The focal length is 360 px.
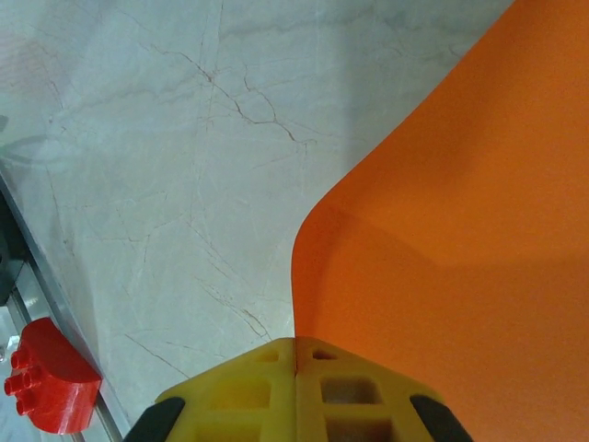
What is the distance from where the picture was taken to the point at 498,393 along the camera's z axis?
9.1 cm

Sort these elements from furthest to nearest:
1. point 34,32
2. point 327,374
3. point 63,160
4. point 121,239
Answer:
1. point 34,32
2. point 63,160
3. point 121,239
4. point 327,374

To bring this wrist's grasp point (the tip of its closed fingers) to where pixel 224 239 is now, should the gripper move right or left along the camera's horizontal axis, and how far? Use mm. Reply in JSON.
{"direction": "left", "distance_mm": 28}

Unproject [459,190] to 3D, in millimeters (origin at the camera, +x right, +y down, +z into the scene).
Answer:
(45, -9, 95)

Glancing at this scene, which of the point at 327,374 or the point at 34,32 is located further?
the point at 34,32

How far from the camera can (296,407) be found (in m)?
0.061

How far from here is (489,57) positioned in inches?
3.71

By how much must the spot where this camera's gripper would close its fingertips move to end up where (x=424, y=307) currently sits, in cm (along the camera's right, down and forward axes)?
(3.5, -1.2, 0.6)

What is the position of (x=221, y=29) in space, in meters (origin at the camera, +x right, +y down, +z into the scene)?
(-0.029, -0.080, 0.148)

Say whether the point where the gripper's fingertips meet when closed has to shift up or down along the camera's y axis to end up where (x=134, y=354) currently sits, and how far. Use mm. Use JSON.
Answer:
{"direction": "down", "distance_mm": 28}

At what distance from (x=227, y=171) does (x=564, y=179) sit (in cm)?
10.8

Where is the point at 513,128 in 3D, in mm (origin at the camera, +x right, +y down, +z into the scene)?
(56, -23, 89)

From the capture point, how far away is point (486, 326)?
0.301ft

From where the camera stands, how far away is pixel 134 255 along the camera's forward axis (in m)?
0.173

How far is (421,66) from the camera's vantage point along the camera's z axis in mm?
105

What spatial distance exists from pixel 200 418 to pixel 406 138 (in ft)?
0.289

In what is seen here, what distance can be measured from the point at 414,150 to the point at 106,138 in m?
0.160

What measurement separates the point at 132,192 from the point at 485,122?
15.2 cm

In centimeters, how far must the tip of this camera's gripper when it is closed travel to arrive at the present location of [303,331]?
2.6

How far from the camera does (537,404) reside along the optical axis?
87 millimetres

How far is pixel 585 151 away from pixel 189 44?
14.9cm

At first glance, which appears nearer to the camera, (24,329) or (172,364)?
(172,364)

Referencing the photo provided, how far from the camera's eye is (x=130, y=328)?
173 millimetres

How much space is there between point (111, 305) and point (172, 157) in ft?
0.273

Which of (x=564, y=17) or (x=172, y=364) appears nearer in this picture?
(x=564, y=17)

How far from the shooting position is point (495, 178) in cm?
9.1

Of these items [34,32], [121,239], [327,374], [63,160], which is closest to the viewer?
[327,374]
